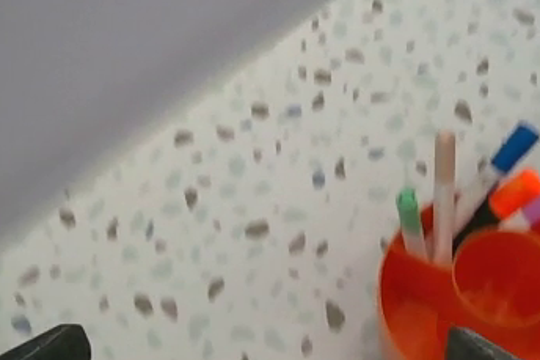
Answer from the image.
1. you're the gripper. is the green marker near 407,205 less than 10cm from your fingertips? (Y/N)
N
